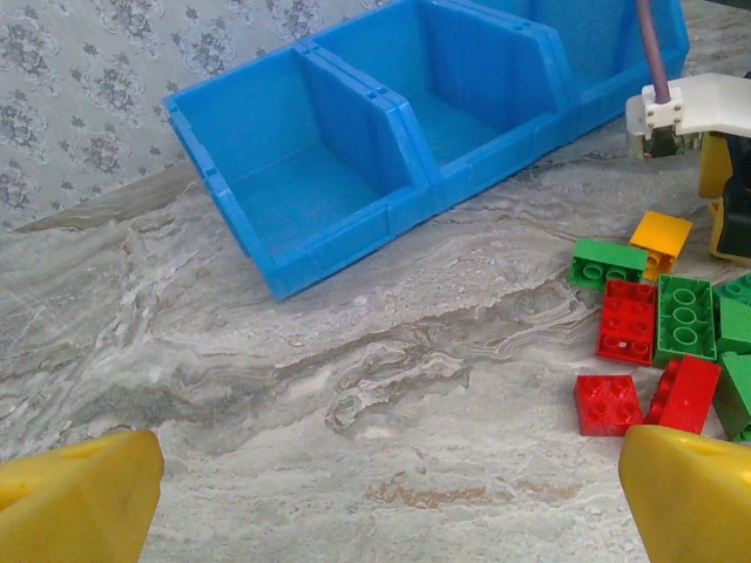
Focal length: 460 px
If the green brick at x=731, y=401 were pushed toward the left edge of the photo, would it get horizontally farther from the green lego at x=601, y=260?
no

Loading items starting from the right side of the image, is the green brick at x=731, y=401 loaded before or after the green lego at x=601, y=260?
before

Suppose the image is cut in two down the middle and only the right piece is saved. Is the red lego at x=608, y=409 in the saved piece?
yes

